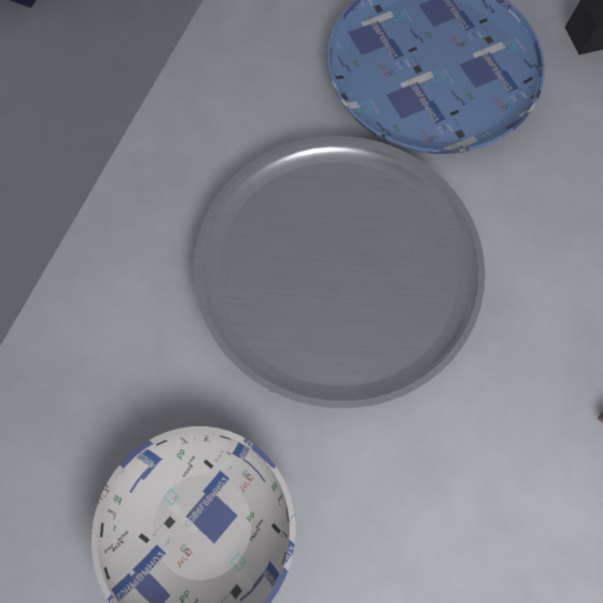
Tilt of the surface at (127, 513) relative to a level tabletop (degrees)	45
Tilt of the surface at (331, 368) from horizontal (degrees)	0
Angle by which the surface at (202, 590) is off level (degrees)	36
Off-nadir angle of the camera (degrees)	18
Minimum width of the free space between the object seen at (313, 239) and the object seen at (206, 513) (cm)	3
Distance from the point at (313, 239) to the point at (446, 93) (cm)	14
